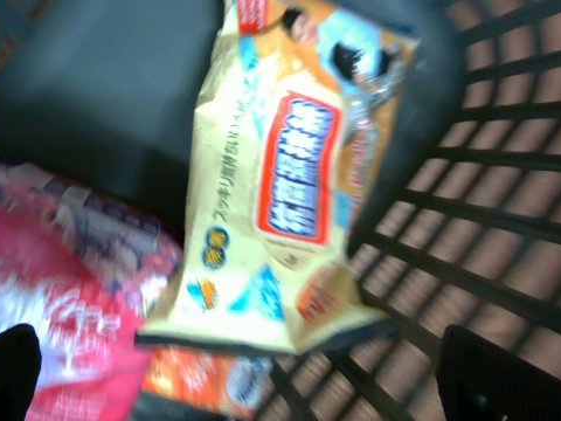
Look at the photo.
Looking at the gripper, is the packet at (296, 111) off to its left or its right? right
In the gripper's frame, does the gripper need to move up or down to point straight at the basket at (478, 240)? down
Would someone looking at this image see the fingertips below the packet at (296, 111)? yep
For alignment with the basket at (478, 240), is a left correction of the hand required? nope
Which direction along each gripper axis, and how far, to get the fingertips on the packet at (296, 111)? 3.6 cm right, 2.9 cm up, 14.3 cm forward
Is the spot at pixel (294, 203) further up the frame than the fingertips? yep
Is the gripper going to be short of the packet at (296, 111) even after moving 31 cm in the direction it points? nope
